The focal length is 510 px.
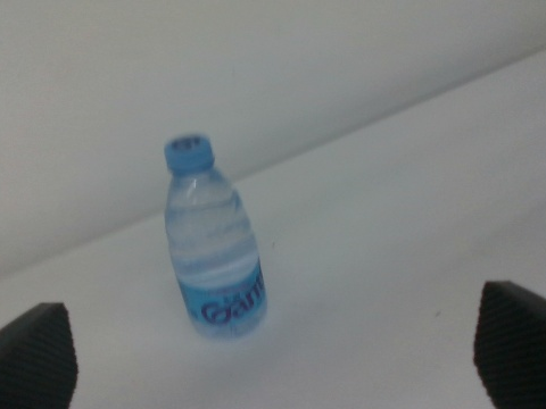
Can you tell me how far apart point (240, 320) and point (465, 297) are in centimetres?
17.5

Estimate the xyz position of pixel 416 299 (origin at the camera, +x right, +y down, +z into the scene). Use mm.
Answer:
(113, 75, 409)

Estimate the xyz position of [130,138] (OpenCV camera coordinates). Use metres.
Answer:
(-0.157, -0.073, 0.564)

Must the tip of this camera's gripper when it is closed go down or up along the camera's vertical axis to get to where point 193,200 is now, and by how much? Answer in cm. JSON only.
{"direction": "up", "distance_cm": 3.2}

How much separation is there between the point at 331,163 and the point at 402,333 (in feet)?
0.86

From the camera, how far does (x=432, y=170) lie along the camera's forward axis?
558mm

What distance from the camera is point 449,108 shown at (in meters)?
0.67

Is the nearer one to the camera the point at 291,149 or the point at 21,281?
the point at 21,281

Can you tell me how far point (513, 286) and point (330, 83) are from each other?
1.932 ft

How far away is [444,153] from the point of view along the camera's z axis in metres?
0.58

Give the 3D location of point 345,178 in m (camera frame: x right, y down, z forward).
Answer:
(0.080, -0.028, 0.571)

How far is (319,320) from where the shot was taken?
40.6 centimetres

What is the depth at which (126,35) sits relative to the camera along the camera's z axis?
515 mm

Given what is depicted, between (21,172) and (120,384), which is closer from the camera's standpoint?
(120,384)

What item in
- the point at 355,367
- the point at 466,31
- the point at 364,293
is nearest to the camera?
the point at 355,367

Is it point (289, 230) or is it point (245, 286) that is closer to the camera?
point (245, 286)

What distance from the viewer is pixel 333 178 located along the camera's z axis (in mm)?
574

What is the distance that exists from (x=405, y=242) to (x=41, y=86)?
37.4 cm

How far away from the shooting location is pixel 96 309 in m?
0.46

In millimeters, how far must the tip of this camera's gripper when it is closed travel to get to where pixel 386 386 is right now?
260

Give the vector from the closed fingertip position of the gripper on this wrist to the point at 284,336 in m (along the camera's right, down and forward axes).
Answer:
(0.009, 0.073, 0.279)

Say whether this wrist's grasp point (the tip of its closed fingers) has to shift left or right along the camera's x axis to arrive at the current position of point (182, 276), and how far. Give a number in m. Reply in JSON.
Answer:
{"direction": "left", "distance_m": 0.065}

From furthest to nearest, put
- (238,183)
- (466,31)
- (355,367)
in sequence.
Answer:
(466,31), (238,183), (355,367)

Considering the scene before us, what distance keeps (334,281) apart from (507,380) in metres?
0.33

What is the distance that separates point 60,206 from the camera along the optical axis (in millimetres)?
556

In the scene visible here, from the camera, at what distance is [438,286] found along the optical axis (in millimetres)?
418

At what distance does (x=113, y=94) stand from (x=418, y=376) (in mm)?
395
